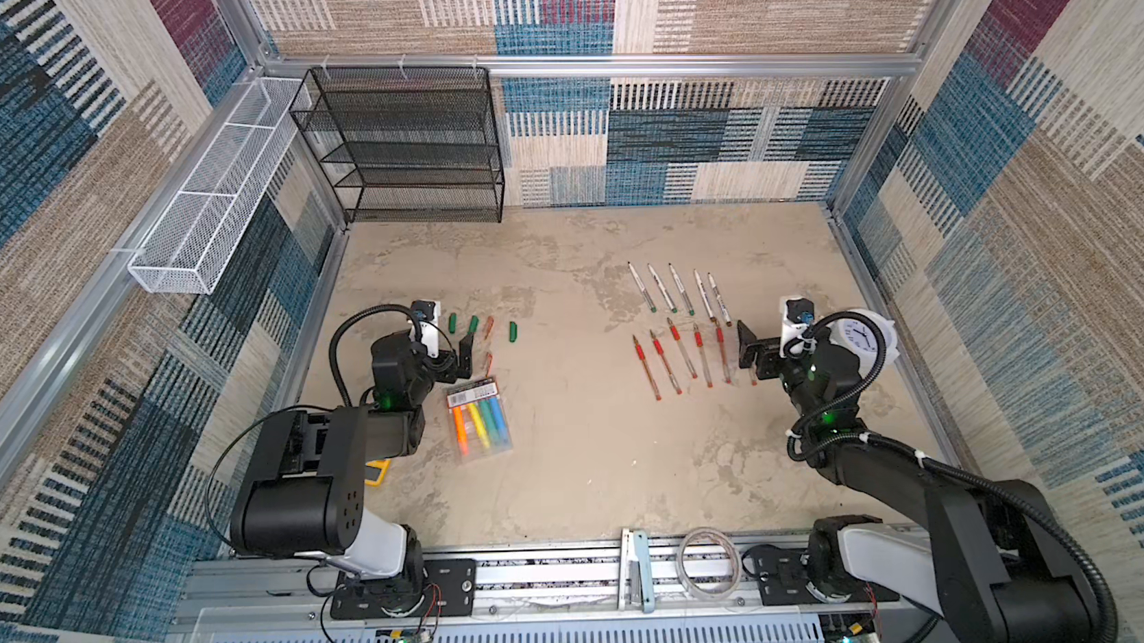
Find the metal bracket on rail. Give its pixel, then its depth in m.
(636, 591), 0.725 m
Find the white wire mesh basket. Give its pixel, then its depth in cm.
(199, 231), 73.8 cm
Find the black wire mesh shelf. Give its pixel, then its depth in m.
(430, 132), 1.103 m
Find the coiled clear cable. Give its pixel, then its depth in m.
(711, 530), 0.785 m
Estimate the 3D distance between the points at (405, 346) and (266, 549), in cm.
32.5
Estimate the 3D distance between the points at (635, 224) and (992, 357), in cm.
68.9
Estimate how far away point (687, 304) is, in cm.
104.9
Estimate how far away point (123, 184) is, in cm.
66.5
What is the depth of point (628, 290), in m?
1.08
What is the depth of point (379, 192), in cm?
120.9
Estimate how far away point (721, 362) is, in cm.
97.6
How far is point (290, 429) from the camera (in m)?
0.49
